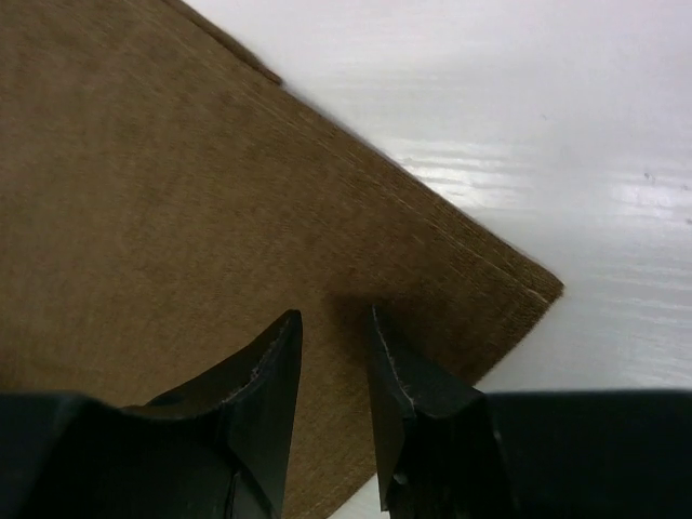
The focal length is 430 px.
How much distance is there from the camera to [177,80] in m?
0.172

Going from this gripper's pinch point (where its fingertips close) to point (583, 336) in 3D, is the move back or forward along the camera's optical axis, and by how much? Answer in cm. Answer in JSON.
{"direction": "back", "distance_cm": 1.9}

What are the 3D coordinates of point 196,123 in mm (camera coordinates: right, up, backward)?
(-61, 56, -172)

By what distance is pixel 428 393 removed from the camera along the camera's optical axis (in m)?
0.076

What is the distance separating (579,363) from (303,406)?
105mm

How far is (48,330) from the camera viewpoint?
24.6 centimetres

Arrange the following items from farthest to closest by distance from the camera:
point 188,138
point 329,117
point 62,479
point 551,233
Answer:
point 188,138 → point 329,117 → point 551,233 → point 62,479

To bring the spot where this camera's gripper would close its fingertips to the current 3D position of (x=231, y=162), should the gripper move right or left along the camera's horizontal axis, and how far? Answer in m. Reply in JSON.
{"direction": "left", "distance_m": 0.040}

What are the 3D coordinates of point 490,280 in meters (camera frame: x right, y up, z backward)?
(0.046, -0.006, -0.137)

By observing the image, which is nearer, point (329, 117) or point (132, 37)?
point (329, 117)

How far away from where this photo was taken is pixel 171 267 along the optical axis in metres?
0.195

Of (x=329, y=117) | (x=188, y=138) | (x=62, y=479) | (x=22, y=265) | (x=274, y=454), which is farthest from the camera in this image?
(x=22, y=265)

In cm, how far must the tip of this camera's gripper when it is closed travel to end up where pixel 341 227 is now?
3.2

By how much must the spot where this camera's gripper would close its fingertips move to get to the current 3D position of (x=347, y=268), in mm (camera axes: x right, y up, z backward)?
(5, 17, -6)

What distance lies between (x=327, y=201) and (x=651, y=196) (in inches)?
3.87

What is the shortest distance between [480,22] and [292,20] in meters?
0.067

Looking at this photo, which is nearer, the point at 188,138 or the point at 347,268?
the point at 347,268

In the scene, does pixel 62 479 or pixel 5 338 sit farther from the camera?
pixel 5 338

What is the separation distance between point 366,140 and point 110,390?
0.199 meters

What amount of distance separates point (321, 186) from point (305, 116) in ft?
0.084

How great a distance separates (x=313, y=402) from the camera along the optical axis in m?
0.174

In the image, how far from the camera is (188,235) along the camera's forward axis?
18.5cm

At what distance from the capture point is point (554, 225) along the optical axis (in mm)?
128

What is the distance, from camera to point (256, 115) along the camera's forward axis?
16.0 centimetres

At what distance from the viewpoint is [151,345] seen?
212 mm

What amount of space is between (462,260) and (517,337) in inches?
1.20

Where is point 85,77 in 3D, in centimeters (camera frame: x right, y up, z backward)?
(-12.1, 8.6, -19.5)
